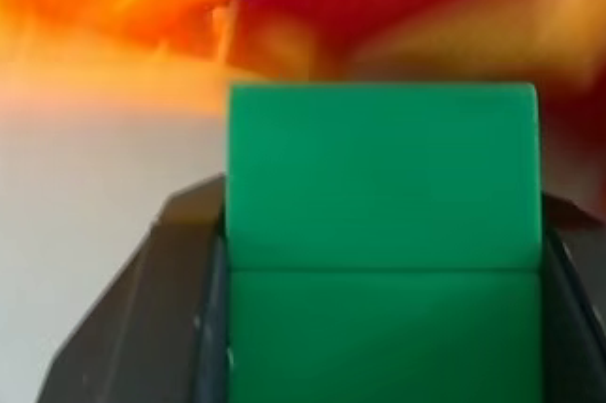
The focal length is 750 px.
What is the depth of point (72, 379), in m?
0.064
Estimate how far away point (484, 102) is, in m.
0.080
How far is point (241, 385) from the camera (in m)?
0.077
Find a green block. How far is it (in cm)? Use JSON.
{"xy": [369, 176], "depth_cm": 7.8}
